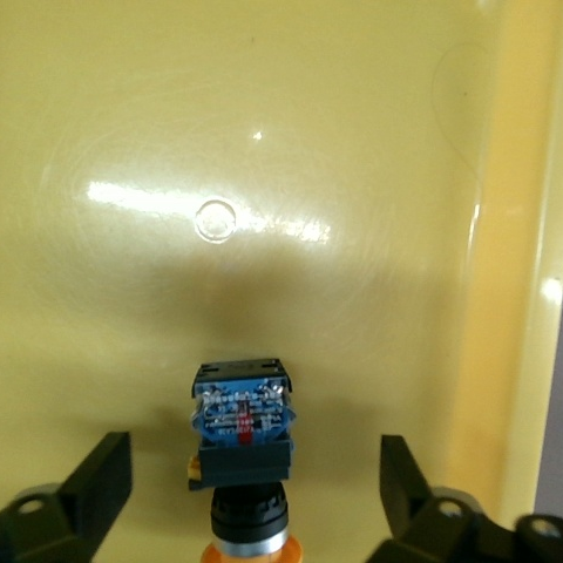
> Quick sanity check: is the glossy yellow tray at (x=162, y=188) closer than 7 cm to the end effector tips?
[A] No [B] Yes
[A] No
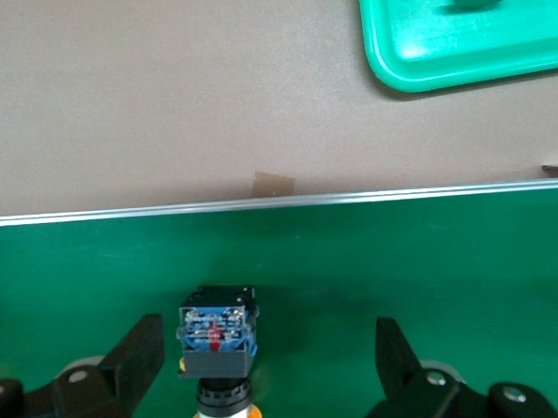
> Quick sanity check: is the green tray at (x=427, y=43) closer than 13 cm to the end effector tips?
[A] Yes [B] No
[B] No
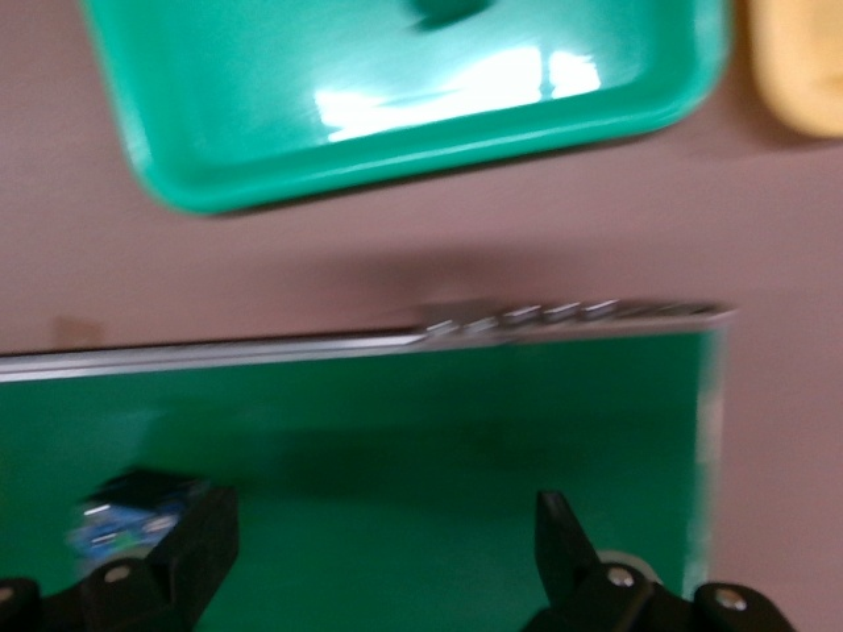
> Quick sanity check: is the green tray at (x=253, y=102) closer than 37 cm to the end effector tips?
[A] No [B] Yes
[B] Yes
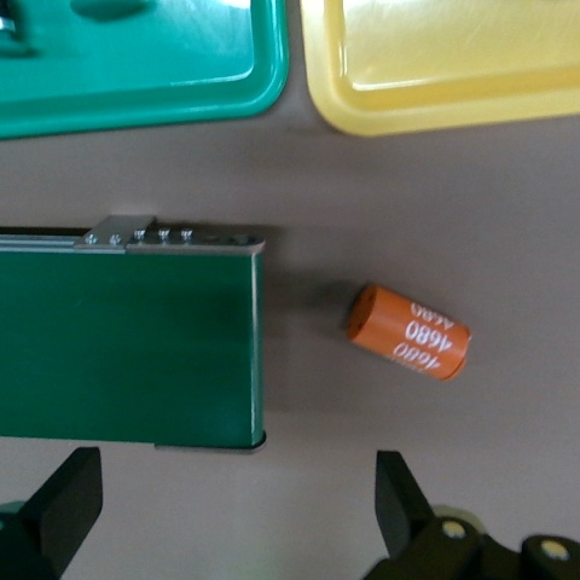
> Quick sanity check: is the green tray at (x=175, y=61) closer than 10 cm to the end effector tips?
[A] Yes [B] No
[B] No
